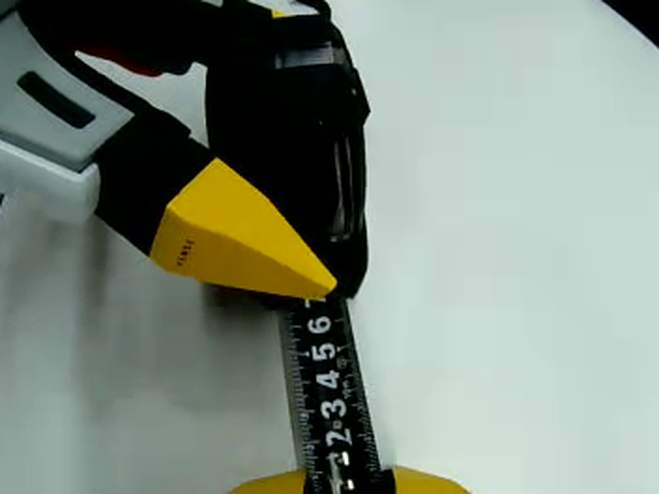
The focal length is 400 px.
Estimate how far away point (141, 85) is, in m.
0.24
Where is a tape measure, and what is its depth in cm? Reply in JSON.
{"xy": [330, 410], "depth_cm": 11.5}
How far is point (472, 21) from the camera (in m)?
0.26
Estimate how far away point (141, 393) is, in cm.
14.2
